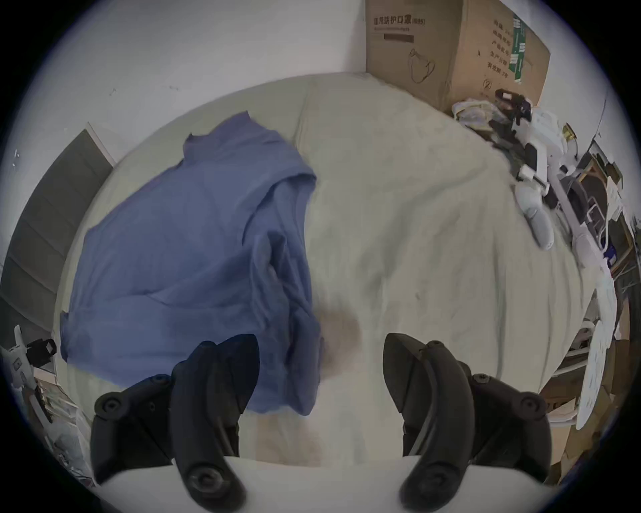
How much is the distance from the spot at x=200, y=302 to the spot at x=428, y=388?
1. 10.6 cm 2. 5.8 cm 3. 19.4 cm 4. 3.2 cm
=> 3. 19.4 cm
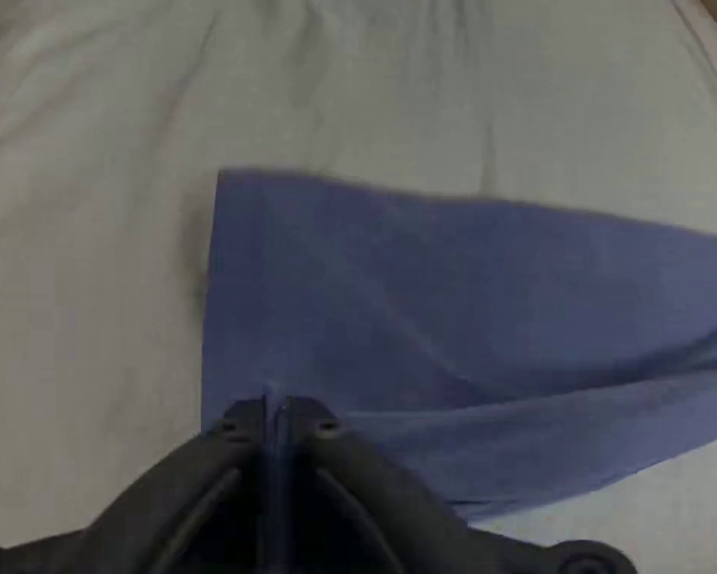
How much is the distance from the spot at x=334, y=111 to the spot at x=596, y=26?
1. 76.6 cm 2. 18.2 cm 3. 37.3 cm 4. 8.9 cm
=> 3. 37.3 cm
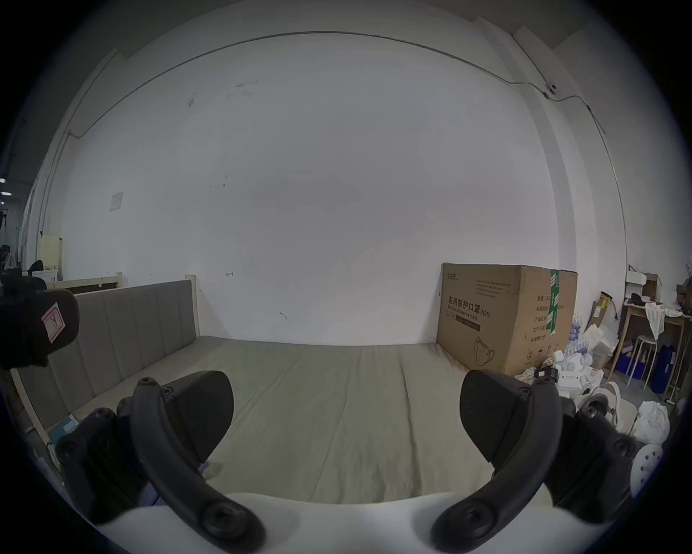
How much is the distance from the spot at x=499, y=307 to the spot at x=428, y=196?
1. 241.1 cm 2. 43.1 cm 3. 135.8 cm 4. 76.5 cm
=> 4. 76.5 cm
